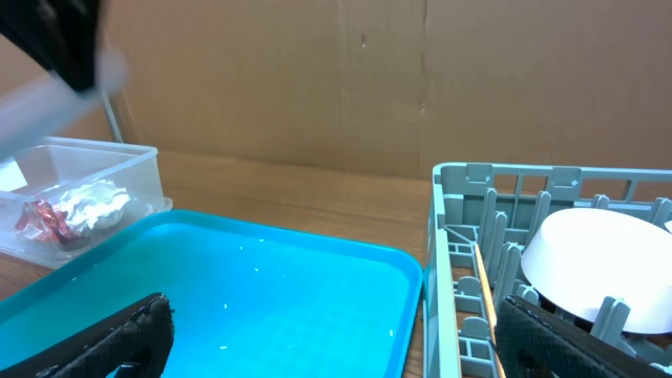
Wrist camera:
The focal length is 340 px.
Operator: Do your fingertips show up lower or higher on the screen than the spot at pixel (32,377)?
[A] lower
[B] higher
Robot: B
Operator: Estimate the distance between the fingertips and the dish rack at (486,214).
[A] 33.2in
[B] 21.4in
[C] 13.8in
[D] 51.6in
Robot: C
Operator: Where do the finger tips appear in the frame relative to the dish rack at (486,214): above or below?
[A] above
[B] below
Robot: B
